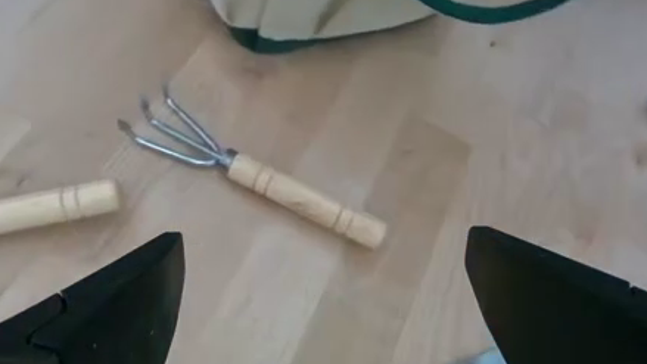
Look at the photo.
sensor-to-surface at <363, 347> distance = 25.6 cm
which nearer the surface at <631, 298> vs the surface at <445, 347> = the surface at <631, 298>
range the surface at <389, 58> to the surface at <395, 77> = 1.6 cm
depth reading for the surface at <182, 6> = 30.6 cm
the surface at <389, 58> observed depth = 33.4 cm
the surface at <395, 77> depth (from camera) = 32.9 cm
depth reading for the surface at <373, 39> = 33.7 cm
